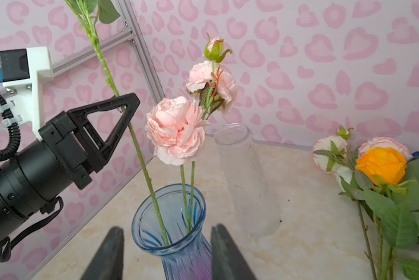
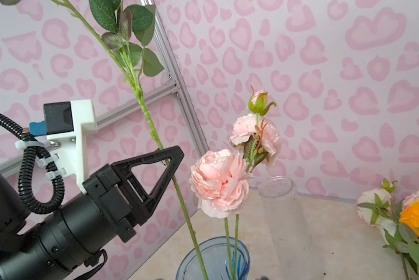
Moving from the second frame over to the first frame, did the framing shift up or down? Down.
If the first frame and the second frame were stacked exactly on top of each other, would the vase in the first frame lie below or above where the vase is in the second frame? Above.
